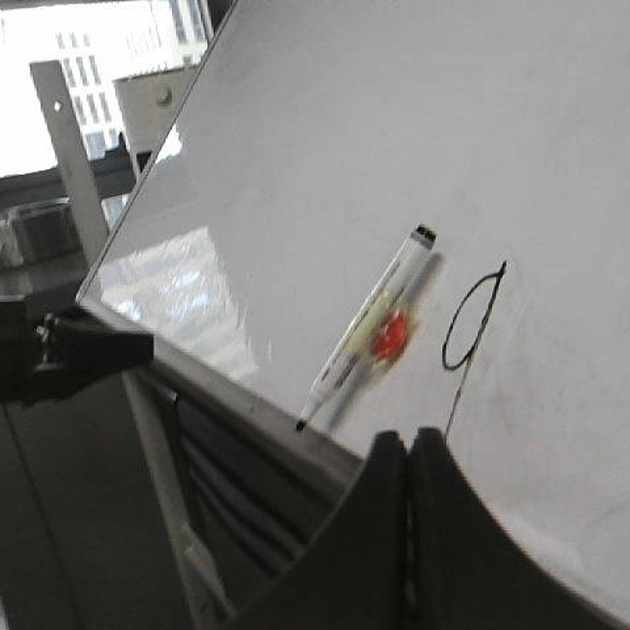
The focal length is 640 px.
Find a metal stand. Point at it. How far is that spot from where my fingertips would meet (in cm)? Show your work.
Where the fingertips would meet: at (409, 475), depth ≈ 11.7 cm
Metal stand: at (72, 158), depth ≈ 88.5 cm
Forward = object depth - fingertip depth = 88.5 - 11.7 = 76.8 cm
Right of the fingertips ≈ -45.5 cm
Down from the fingertips ≈ -22.7 cm
Distance = √(forward² + right² + down²) = √(76.8² + (-45.5)² + (-22.7)²) = 92.1 cm
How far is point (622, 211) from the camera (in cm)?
31.2
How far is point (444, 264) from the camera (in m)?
0.386
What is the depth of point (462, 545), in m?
0.075
